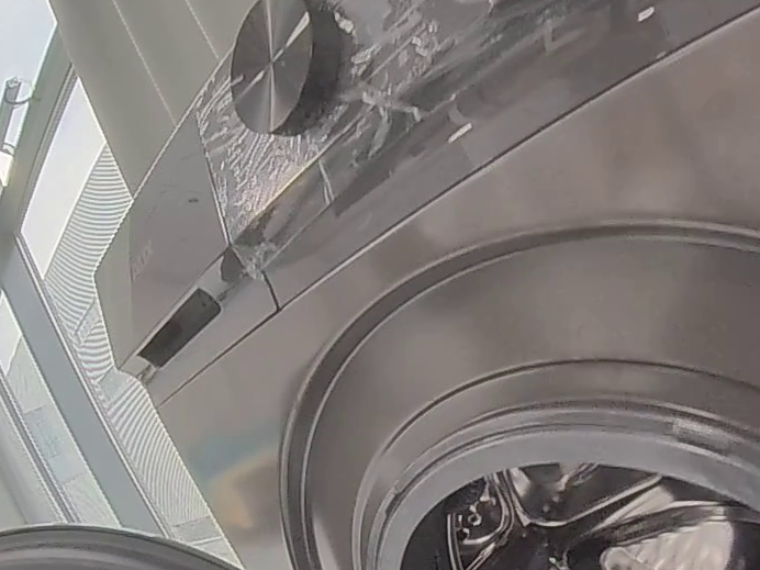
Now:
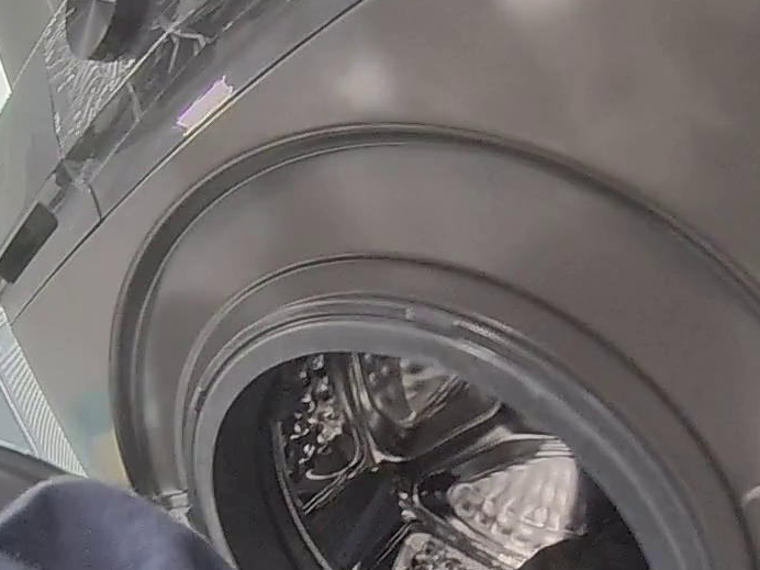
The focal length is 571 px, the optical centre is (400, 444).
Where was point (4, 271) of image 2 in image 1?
[153, 355]
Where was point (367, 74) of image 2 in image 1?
[626, 159]
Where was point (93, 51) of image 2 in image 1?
[278, 124]
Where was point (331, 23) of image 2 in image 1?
[591, 99]
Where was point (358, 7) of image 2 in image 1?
[627, 81]
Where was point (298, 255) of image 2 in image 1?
[530, 356]
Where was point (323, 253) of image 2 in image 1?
[563, 355]
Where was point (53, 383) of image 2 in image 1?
[205, 469]
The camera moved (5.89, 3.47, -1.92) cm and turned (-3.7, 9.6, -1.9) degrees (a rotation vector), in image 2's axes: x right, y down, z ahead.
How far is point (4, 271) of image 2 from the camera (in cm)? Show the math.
Match in image 1: (153, 355)
Lens distortion: too large to triangulate
Depth by eye ≈ 35.8 cm
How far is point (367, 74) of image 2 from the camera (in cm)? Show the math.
Match in image 1: (626, 159)
Lens distortion: too large to triangulate
Depth by eye ≈ 17.4 cm
